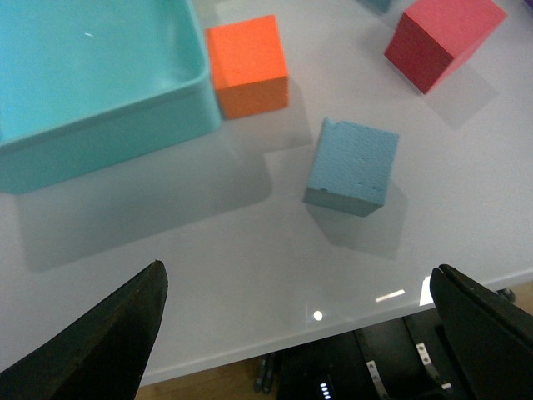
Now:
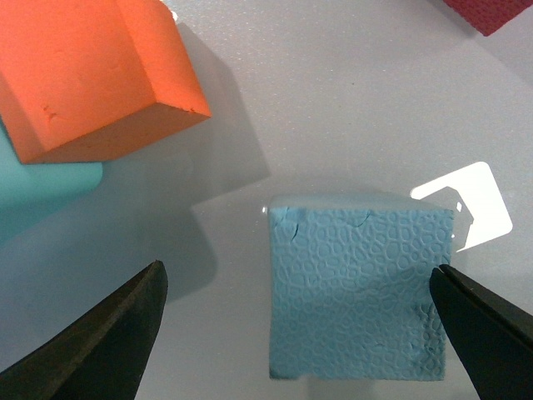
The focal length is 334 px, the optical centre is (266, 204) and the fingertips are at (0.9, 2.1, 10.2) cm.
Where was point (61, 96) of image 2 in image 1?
[243, 66]
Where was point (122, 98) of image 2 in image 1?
[271, 71]
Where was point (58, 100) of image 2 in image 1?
[241, 68]
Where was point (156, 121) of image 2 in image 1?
[274, 91]
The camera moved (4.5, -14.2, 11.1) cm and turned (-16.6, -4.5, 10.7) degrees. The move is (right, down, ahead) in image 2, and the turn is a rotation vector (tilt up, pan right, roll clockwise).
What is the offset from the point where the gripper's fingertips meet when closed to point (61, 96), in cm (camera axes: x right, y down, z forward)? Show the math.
In image 1: (243, 66)
Lens distortion: small
Corrected for the turn = (243, 66) rotated by (16.6, 4.5, -10.7) degrees = (228, -59)
Parallax in x = 228 - 61 = 167 px
Pixels from centre = 228 - 266 = -38 px
Depth = (focal length · move right - pixels from centre · move ahead) / parallax = (334 · 4.5 - (-38) · 11.1) / 167 = (1503 - (-421.8)) / 167 = 1924.8 / 167 = 11.5 cm
Right of the camera ≈ -7.2 cm
Down from the camera ≈ -3.8 cm
Offset = (right, down, depth) - fingertips = (-7.2, -3.8, 11.5) - (0.9, 2.1, 10.2) = (-8.1, -5.9, 1.3) cm
Is that point where the fingertips would close? no
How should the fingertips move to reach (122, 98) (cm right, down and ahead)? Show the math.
In image 1: (271, 71)
Lens distortion: small
Corrected for the turn = (271, 71) rotated by (16.6, 4.5, -10.7) degrees = (261, -61)
Parallax in y = -61 - 98 = -159 px
Pixels from centre = -61 - 204 = -265 px
Depth = (focal length · move down - pixels from centre · move ahead) / parallax = (334 · (-14.2) - (-265) · 11.1) / (-159) = (-4742.8 - (-2941.5)) / (-159) = -1801.3 / (-159) = 11.3 cm
Right of the camera = (x - centre x) · depth / focal length = (122 - 266) · 11.3 / 334 = -4.9 cm
Down from the camera = (y - centre y) · depth / focal length = (98 - 204) · 11.3 / 334 = -3.6 cm
Offset = (right, down, depth) - fingertips = (-4.9, -3.6, 11.3) - (0.9, 2.1, 10.2) = (-5.8, -5.7, 1.1) cm
Is that point where the fingertips would close? no
